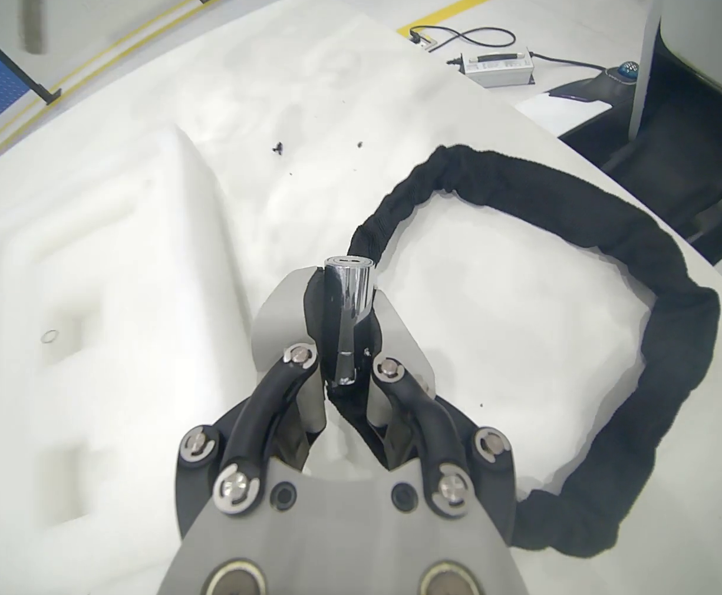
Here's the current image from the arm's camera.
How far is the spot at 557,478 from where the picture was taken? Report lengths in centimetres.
12.8 centimetres.
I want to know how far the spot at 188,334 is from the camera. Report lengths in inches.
Roughly 5.7 inches from the viewpoint.
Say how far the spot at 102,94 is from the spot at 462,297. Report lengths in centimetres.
approx 53.6 centimetres
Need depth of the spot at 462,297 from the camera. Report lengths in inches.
Approximately 6.7 inches.
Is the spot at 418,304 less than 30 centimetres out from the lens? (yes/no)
Yes
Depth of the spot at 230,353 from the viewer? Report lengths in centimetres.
The spot at 230,353 sits about 15.0 centimetres away.
